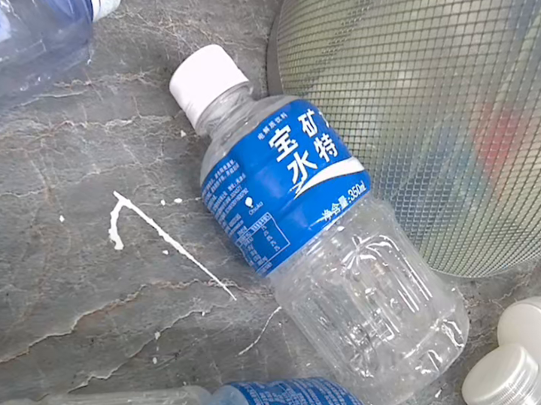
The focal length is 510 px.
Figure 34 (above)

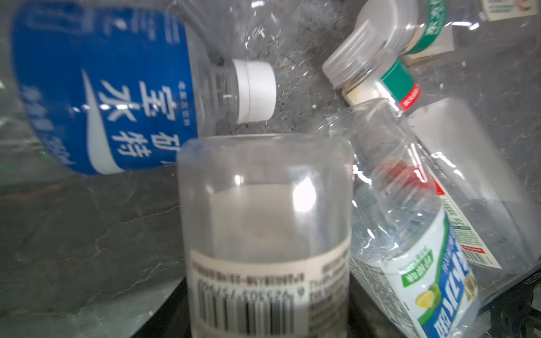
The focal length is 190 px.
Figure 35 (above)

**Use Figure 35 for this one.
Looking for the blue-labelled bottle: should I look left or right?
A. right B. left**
B.

